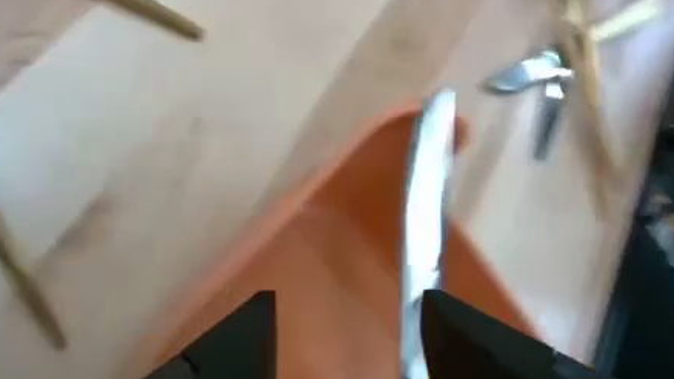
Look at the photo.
As for the knife at [425, 253] and the point at [380, 262], the farther away is the point at [380, 262].
The distance from the camera to the point at [334, 125] comes out to 9 inches.
Along the camera's viewing axis, the point at [425, 305] is 4 inches out.
The point at [380, 262] lies at a distance from the knife at [425, 253] of about 5 inches.
The photo places the point at [66, 216] at a depth of 6 inches.
Of the point at [503, 211] and the point at [145, 57], the camera is farther from the point at [503, 211].
